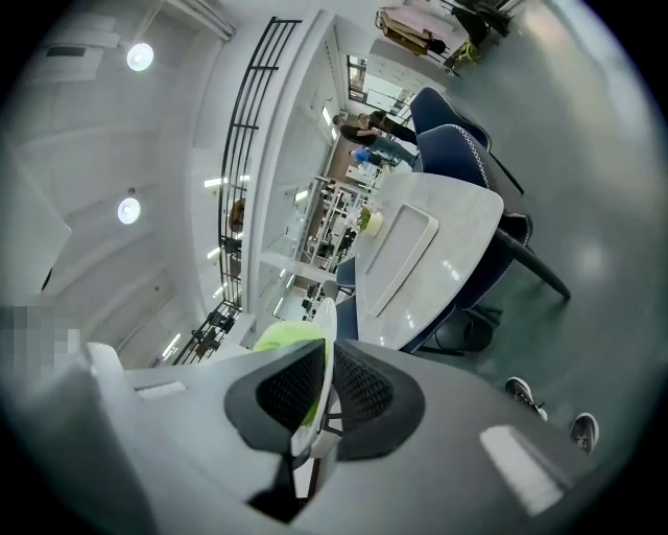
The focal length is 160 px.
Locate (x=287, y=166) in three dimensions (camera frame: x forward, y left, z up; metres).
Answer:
(3.416, 1.026, 2.353)

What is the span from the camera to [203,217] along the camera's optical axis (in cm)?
390.7

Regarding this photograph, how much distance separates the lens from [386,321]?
1.663ft

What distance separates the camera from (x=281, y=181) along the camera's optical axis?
3.445m

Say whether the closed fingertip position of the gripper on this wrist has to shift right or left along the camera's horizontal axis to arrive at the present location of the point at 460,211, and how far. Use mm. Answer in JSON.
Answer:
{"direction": "right", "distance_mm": 332}

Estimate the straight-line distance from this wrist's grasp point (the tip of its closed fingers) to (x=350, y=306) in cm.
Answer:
93.5

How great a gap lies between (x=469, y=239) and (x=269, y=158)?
3515 millimetres

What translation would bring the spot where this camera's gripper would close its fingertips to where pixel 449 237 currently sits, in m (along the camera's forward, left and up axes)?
(0.234, -0.307, 0.119)

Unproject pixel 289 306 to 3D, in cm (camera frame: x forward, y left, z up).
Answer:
(586.8, 155.2, -164.7)

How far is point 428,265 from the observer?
0.394 meters

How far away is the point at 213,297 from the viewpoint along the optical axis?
521.0 centimetres

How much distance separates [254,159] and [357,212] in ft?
9.819

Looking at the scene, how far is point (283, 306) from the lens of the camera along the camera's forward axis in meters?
5.891

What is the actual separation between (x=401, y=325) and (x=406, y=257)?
0.223 meters

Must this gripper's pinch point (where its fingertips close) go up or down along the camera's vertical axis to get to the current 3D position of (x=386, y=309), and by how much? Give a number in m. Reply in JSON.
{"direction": "down", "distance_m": 0.111}

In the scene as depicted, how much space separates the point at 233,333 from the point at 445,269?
5.706 m

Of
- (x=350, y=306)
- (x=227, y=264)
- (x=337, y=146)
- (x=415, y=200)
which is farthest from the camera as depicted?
(x=337, y=146)

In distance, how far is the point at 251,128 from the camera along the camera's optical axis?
249.2 cm

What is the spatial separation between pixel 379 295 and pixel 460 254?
35.6 centimetres

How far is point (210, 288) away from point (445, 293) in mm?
6682

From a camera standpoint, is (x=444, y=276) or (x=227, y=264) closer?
(x=444, y=276)

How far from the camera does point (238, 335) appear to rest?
4382 mm

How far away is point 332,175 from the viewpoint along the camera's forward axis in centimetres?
558.2

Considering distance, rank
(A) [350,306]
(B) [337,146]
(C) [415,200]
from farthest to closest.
1. (B) [337,146]
2. (A) [350,306]
3. (C) [415,200]

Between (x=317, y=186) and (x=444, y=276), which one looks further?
(x=317, y=186)

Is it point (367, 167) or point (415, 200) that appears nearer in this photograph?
point (415, 200)

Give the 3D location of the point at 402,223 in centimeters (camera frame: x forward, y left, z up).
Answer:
(60.4, -29.6, 16.7)
